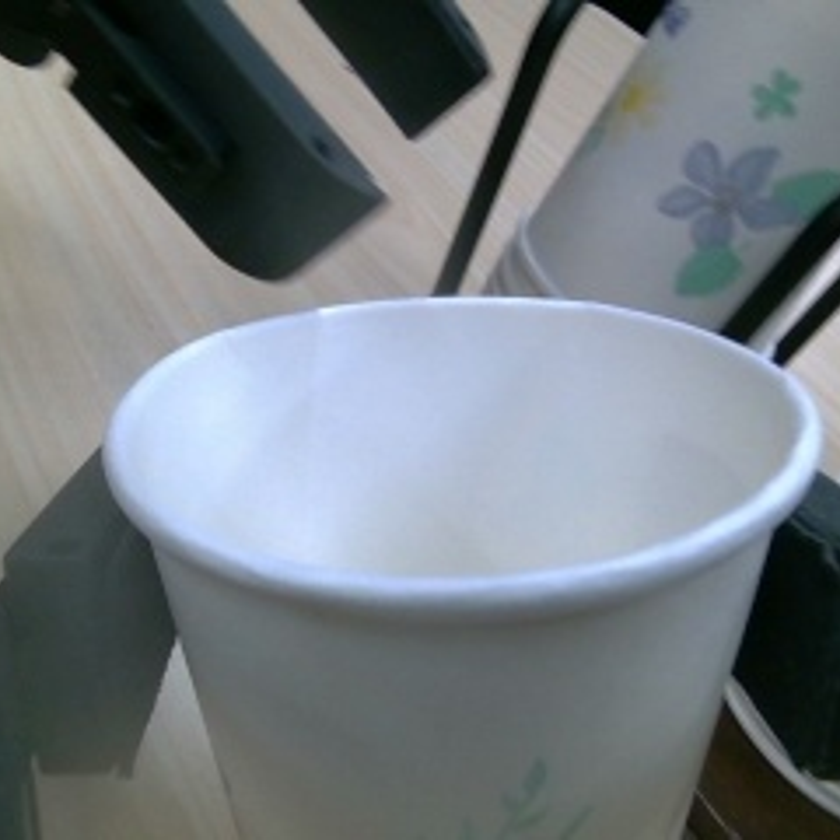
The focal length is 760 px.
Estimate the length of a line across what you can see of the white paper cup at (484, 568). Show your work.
Actual size ≈ 4.9 cm
Edges: (162, 568), (757, 568)
Size in the image = 757 - 162 = 595 px
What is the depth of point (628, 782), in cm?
6.5
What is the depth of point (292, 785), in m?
0.07
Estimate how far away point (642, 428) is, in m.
0.09
